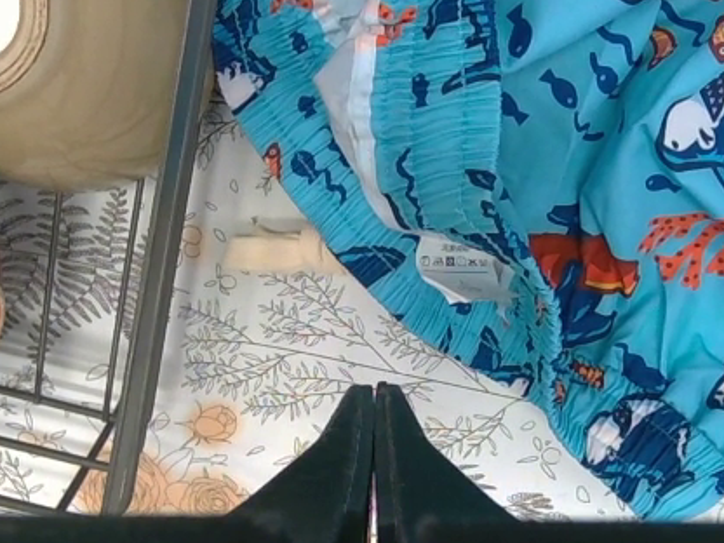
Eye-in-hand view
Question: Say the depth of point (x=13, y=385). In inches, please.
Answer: 12.0 in

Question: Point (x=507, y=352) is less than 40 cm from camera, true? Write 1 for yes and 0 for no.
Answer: 1

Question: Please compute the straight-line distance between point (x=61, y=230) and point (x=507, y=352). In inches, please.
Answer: 7.5 in

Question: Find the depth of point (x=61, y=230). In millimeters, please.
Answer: 289 mm

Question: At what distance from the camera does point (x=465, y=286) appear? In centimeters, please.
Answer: 25.1 cm

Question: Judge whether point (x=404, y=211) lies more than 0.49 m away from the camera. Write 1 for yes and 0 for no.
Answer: 0

